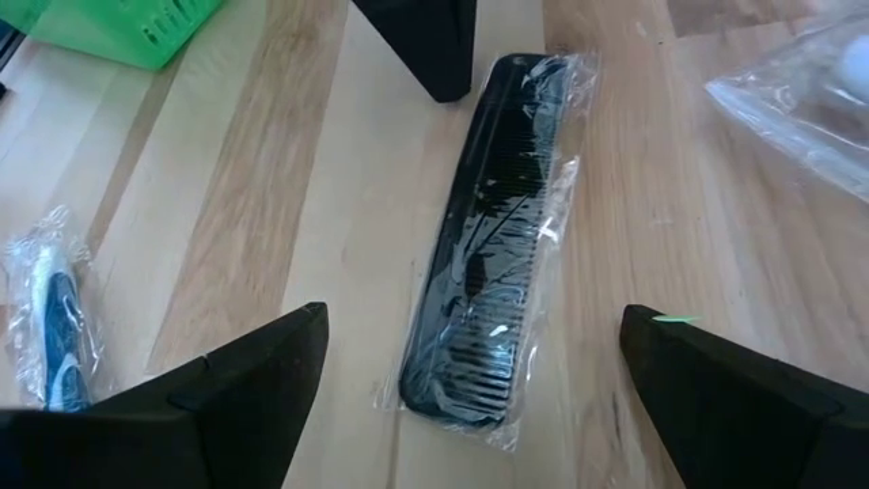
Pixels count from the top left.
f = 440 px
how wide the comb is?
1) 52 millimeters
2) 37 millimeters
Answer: 2
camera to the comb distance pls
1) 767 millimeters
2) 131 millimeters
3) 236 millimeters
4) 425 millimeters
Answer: 2
